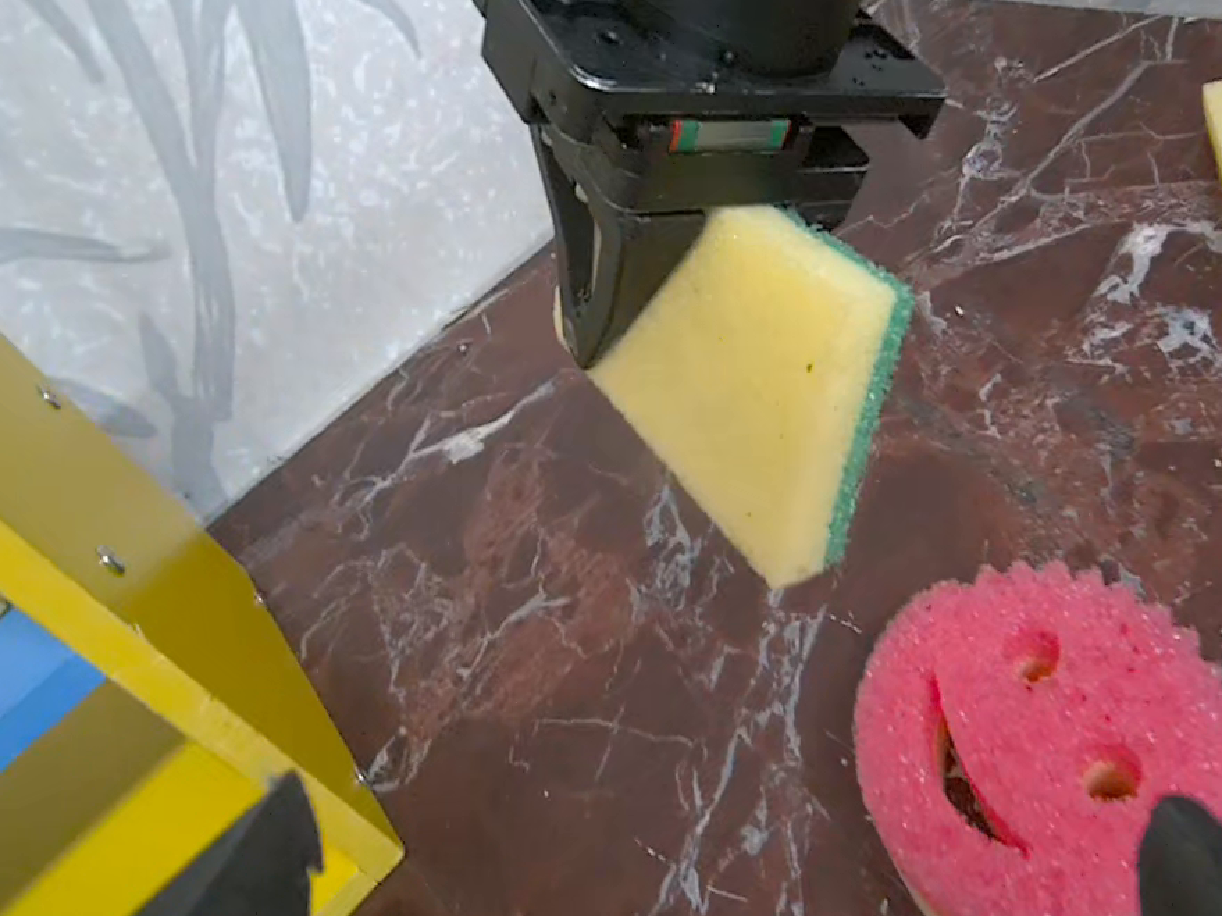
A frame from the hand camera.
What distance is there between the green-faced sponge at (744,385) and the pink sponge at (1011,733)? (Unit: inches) approx. 5.0in
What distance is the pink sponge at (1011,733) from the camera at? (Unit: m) approx. 0.255m
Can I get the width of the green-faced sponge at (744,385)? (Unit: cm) approx. 6.3cm
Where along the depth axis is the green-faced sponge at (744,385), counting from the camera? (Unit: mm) approx. 207mm
